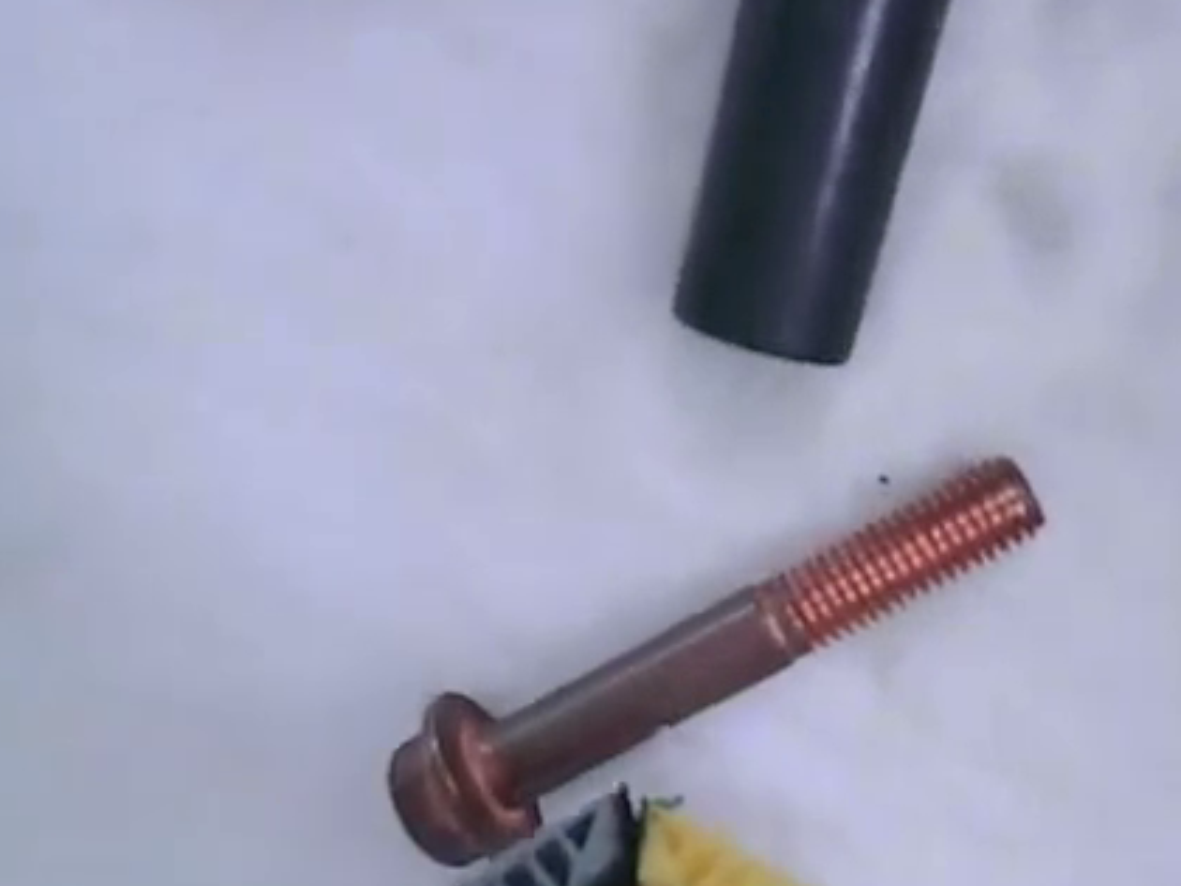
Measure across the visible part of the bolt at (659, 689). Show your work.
True span ≈ 7.8 cm
Edge pixels: (394, 807), (1042, 519)
Apparent span = sqrt((1042 - 394)^2 + (807 - 519)^2) = 709 px
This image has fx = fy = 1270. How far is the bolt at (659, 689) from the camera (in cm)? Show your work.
Depth = focal length * true span / apparent span = 1270 * 7.8 / 709 = 14.0 cm
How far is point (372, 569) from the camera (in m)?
0.140
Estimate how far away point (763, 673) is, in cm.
13.8
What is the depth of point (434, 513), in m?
0.138
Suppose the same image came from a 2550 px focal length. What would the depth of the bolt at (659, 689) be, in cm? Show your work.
Depth = focal length * true span / apparent span = 2550 * 7.8 / 709 = 28.1 cm
